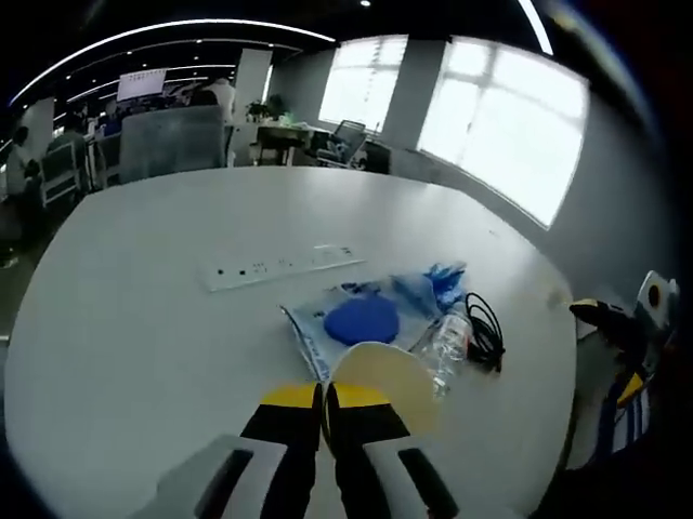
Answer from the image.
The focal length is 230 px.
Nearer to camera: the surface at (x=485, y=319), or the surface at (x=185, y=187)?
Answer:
The surface at (x=485, y=319).
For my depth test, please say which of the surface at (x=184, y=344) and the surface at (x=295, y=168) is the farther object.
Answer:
The surface at (x=295, y=168).
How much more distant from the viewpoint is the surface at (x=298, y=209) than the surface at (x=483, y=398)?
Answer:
28.3 centimeters.
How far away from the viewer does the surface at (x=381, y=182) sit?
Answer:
83.3 centimeters.
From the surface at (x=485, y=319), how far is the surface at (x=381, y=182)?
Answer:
66.0 centimeters.
